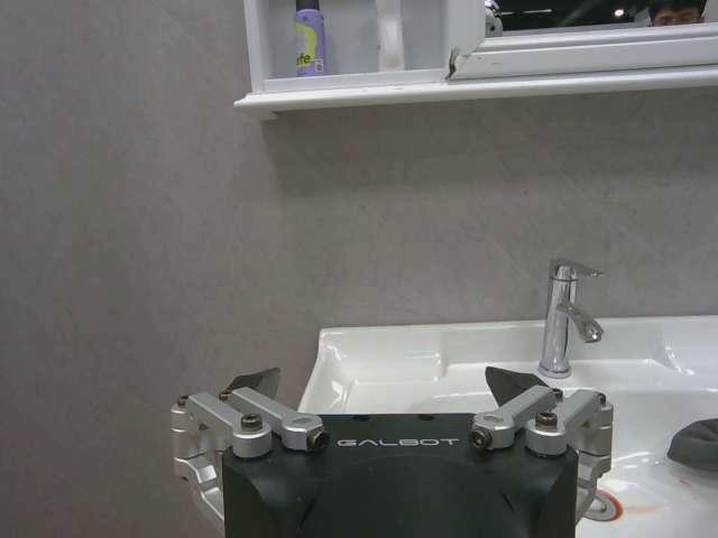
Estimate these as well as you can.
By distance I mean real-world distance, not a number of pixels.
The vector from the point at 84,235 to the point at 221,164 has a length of twenty-eight centimetres.
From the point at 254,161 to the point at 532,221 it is forty-seven centimetres.
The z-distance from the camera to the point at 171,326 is eighty centimetres.
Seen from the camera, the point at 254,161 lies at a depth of seventy-three centimetres.
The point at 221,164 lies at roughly seventy-three centimetres from the camera.
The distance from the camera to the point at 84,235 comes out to seventy-seven centimetres.
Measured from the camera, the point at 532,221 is seventy-three centimetres away.
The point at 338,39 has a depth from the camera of sixty-eight centimetres.
